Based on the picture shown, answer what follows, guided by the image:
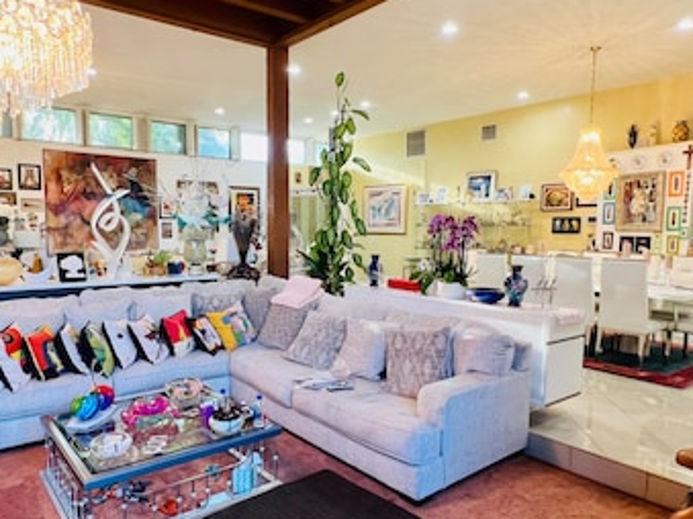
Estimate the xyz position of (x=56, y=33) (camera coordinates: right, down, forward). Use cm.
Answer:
(-159, -122, 293)

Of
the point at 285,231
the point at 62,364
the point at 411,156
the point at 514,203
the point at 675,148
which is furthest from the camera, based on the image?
the point at 411,156

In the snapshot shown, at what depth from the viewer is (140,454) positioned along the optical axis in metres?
2.37

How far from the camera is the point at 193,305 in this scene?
414 centimetres

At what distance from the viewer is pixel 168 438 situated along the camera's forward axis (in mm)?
2548

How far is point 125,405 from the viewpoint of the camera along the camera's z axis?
9.61 feet

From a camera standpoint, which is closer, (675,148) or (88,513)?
(88,513)

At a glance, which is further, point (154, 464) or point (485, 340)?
point (485, 340)

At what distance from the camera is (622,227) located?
6.66 meters

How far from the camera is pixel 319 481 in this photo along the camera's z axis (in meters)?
2.78

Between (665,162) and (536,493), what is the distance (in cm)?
500

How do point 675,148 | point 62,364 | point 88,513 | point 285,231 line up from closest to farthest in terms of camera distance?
point 88,513, point 62,364, point 285,231, point 675,148

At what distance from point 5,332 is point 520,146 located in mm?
6868

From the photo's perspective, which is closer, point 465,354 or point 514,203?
point 465,354

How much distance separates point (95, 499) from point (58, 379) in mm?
1108

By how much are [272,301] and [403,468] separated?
6.58 feet

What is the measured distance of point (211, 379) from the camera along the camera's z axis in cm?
382

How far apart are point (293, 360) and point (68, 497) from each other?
5.20ft

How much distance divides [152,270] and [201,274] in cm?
44

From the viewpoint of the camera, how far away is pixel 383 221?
399 inches

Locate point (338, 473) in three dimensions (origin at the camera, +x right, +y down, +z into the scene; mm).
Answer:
(-47, 1203, 2877)

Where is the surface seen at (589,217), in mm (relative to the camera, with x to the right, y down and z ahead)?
(3261, -536, 7091)

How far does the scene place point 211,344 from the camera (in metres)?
3.88
